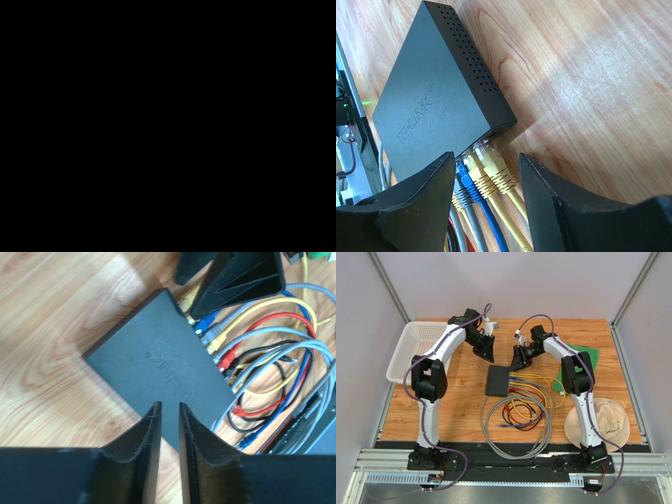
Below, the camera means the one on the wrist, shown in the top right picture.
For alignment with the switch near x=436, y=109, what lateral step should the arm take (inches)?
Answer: My estimate is 1.5 in to the left.
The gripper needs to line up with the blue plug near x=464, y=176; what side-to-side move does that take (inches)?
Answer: It's 0.7 in to the left.
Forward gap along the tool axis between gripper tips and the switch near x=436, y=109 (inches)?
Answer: 1.5 in in the pointing direction.
